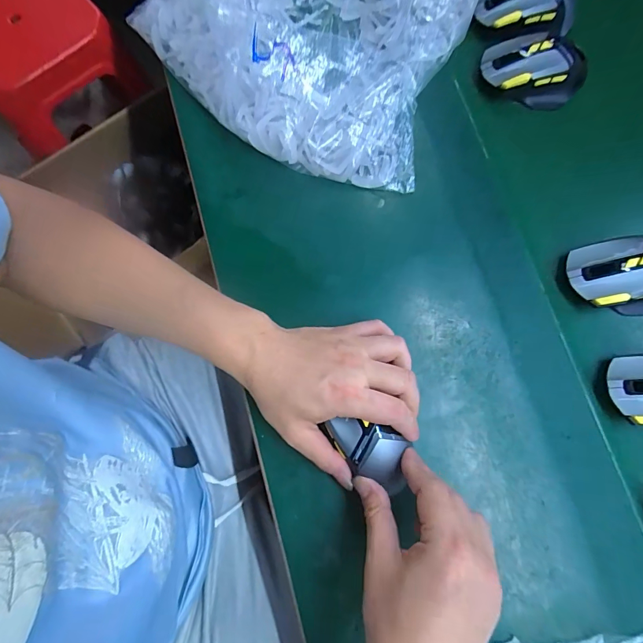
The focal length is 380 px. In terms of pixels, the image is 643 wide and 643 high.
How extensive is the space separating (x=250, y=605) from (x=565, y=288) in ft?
1.50

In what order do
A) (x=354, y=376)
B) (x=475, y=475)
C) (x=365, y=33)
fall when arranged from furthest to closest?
(x=365, y=33) → (x=475, y=475) → (x=354, y=376)

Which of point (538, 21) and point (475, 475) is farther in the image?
point (538, 21)

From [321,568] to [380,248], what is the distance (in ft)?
0.96

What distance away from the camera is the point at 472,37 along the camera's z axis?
0.43 meters

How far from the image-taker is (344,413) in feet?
0.96

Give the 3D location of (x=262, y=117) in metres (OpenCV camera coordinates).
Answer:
(-0.060, -0.208, 0.389)

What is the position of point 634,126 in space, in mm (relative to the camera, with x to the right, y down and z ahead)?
(606, -377, 739)

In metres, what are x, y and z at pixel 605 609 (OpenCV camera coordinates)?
(0.234, 0.237, 0.314)

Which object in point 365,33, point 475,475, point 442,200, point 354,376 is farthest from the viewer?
point 365,33

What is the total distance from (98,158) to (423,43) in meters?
0.74

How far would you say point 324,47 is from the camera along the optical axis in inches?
13.70

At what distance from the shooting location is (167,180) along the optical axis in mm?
834

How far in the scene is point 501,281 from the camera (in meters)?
0.38

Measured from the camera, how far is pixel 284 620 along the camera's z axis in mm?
396

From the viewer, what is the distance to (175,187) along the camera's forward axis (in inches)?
33.17

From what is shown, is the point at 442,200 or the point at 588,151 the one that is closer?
the point at 442,200

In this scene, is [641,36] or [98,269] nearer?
[98,269]

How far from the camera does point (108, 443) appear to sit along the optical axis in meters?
0.31

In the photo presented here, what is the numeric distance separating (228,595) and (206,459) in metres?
0.14

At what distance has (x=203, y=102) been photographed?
0.40 metres

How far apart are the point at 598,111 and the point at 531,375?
2.228 ft

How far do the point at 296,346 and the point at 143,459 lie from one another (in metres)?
0.17
